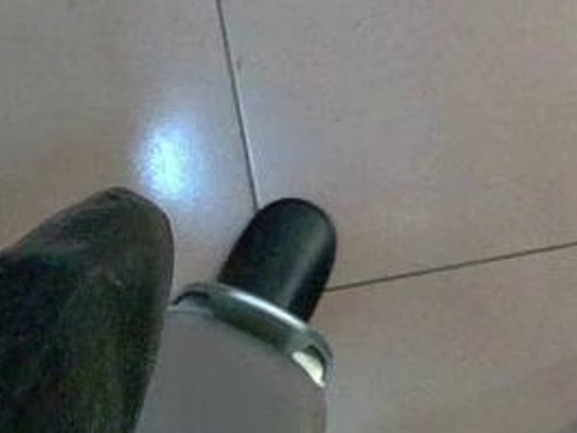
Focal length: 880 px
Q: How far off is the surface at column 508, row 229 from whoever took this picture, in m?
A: 0.635m.
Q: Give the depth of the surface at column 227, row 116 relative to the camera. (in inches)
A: 25.4in.
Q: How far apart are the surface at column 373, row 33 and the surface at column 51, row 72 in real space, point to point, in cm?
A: 23.7cm.
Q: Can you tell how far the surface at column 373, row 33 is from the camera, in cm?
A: 63.1cm.
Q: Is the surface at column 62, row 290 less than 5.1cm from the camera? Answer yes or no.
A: No.
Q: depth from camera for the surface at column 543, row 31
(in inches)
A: 24.4in.
